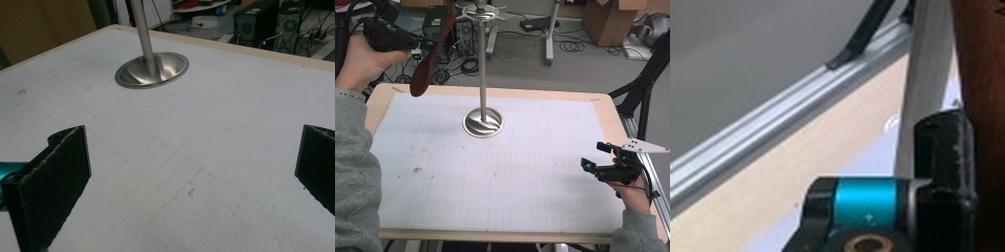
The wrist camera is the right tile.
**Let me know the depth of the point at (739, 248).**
Looks like 19.2 in.

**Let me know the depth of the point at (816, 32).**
Looks like 66.3 in.

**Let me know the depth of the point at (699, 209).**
Looks like 20.5 in.

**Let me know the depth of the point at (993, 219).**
Looks like 4.4 in.

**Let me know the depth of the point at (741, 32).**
Looks like 66.0 in.

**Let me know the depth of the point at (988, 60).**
Looks like 4.0 in.

